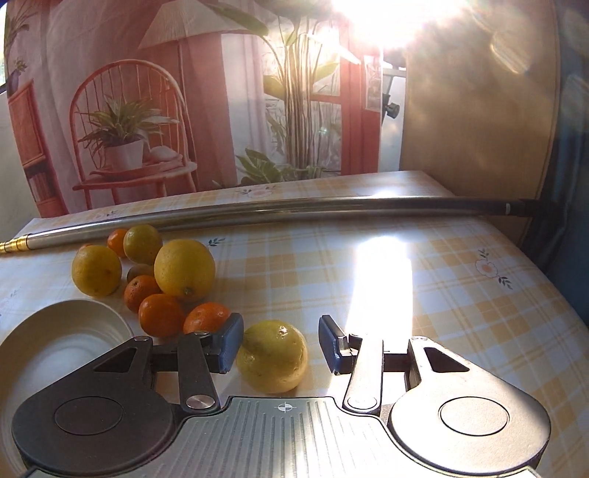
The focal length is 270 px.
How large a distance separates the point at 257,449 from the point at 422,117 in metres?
0.58

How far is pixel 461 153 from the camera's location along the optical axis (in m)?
0.41

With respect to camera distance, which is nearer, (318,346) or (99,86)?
(318,346)

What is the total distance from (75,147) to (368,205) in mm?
869

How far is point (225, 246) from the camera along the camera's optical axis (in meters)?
0.31

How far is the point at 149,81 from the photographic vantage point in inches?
21.49

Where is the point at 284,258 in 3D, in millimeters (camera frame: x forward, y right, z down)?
(284, 1, 1)

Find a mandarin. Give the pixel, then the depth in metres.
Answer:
[206,318], 0.186 metres

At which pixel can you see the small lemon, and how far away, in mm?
(272,356), 126 mm

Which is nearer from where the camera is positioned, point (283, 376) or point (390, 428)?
point (390, 428)

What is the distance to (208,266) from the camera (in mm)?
226

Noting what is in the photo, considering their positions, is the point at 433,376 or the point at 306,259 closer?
the point at 433,376

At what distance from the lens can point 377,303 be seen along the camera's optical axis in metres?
0.23

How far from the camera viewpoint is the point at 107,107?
1.884ft

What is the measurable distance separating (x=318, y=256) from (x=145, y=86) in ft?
2.16

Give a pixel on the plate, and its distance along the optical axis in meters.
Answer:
(74, 331), 0.200 meters

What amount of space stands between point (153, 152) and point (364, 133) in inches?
22.59

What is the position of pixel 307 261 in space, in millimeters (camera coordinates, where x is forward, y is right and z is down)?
(277, 24, 4)

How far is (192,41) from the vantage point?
49.0cm

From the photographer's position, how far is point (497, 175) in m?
0.37
